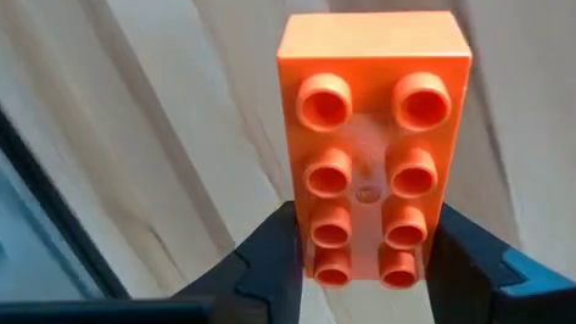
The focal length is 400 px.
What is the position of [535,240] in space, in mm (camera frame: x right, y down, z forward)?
(101, 32, 154)

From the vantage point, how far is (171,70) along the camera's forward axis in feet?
0.56

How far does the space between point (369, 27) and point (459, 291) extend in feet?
0.17

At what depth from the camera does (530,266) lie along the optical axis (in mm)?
66

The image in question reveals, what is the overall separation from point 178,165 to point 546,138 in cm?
15.8

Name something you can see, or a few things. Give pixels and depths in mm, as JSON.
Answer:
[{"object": "red-orange studded block", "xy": [373, 197], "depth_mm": 82}]

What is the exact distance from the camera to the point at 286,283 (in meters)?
0.08

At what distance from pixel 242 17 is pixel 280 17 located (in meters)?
0.01

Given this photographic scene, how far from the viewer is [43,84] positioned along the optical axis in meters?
0.20

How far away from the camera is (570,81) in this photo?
0.404 ft

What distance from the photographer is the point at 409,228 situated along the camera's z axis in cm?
8.3

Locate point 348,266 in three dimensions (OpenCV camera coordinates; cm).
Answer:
(1.5, 2.5, 9.4)

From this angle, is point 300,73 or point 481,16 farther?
point 481,16

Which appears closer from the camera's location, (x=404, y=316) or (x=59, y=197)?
(x=404, y=316)

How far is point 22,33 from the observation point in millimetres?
189

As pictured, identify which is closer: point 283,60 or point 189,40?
point 283,60

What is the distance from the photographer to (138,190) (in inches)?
8.41

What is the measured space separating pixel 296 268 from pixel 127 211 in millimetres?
162
